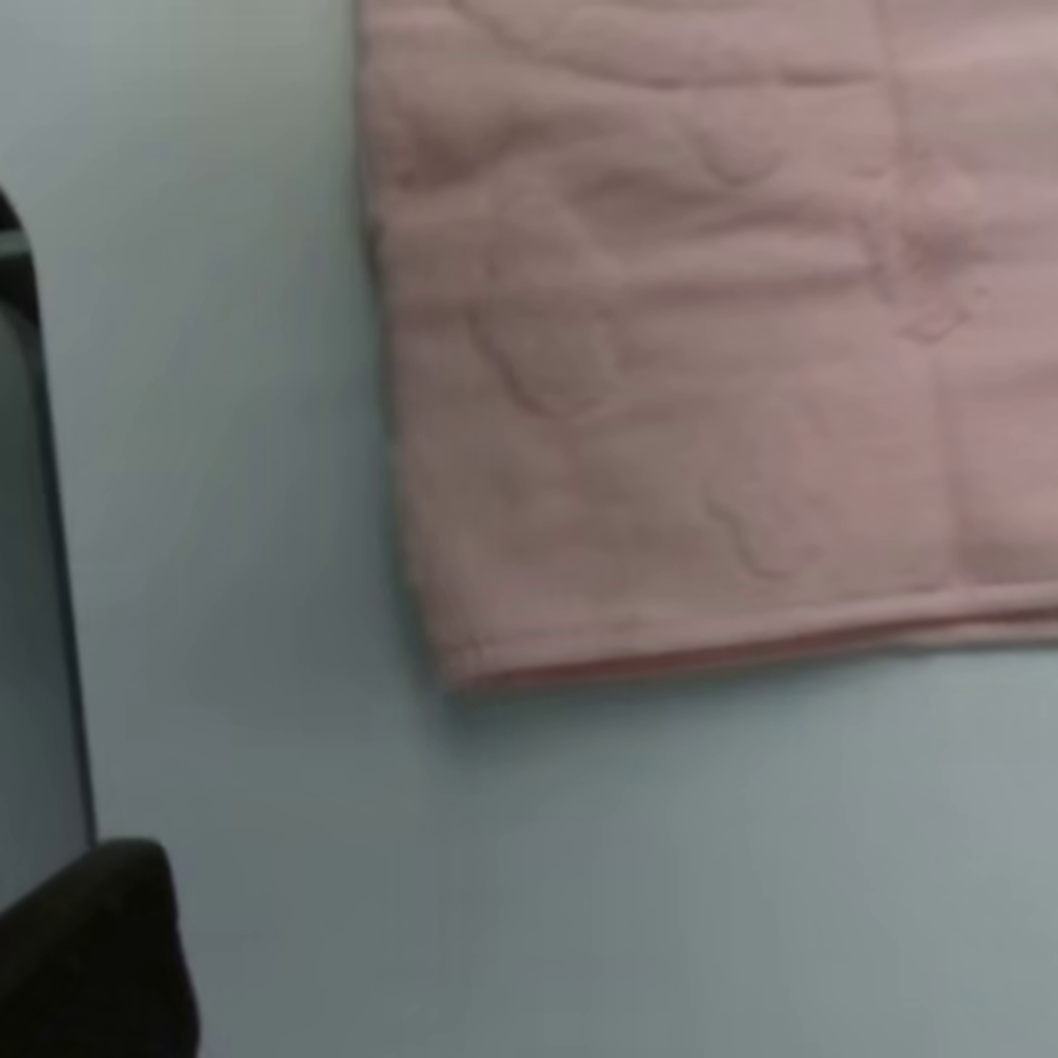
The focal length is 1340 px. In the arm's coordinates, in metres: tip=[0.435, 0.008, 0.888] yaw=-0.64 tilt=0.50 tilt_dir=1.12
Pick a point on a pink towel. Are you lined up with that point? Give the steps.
Pink towel: at (823, 325)
Going straight down, the gripper lands at: (723, 756)
Error right in the image: about 0.022 m
Error up in the image: about 0.088 m
Image right, in the arm's axes = (cos(yaw), sin(yaw)) = (cos(-0.64), sin(-0.64)) = (0.802, -0.597)
Image up, in the arm's axes = (-sin(yaw), cos(yaw)) = (0.597, 0.802)
Move = error right * image right + error up * image up = 0.022 * (0.802, -0.597) + 0.088 * (0.597, 0.802) = (0.070, 0.057) m
Target = tip + move = (0.435, 0.008) + (0.070, 0.057) = (0.505, 0.065) m
Distance to move = sqrt(0.070^2 + 0.057^2) = 0.090 m
Lined up (within 0.02 m)? 0.090 >= 0.02, so no
